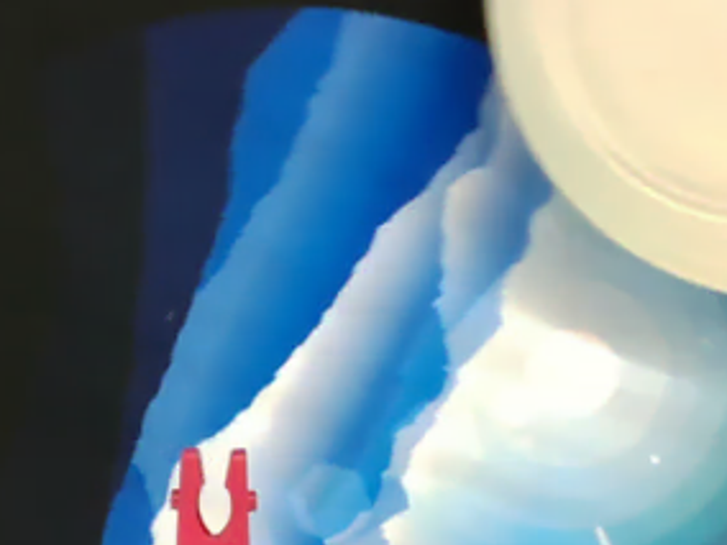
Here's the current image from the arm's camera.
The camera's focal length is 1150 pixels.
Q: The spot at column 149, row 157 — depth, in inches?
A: 14.8
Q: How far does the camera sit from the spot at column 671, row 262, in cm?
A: 37.7
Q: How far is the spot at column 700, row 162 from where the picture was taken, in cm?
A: 39.5
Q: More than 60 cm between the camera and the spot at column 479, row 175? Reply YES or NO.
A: NO
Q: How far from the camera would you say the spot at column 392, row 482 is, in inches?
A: 15.4
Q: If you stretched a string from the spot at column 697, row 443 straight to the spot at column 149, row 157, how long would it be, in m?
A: 0.209
